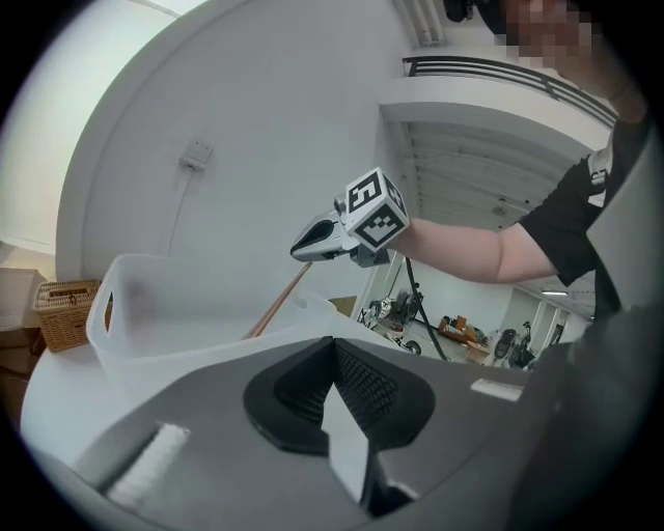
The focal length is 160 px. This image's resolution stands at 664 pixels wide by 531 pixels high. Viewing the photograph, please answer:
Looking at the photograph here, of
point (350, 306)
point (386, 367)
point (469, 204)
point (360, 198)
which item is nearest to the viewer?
point (386, 367)

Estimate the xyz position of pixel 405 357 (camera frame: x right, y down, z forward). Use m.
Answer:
(0.039, 0.050, 0.072)

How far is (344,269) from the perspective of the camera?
1394mm

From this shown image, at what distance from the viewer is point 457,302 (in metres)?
4.356

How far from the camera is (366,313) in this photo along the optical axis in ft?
9.377

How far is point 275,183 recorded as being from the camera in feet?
1.975

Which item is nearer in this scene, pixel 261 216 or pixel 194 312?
pixel 194 312

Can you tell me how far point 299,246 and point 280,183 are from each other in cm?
51.0

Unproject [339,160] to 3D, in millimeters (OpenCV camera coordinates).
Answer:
(48, -650, 871)

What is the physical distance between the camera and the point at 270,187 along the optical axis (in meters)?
0.591

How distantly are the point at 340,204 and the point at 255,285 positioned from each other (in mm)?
612

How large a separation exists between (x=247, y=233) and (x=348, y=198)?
0.513m

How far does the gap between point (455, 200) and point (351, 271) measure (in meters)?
2.362

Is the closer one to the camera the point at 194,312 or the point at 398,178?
the point at 194,312

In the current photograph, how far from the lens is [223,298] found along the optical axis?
1.817 feet

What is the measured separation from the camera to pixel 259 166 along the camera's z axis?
1.713 feet

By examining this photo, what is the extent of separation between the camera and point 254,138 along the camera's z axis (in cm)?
45.8

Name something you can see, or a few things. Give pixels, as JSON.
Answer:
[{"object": "wooden hanger", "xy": [274, 307]}]
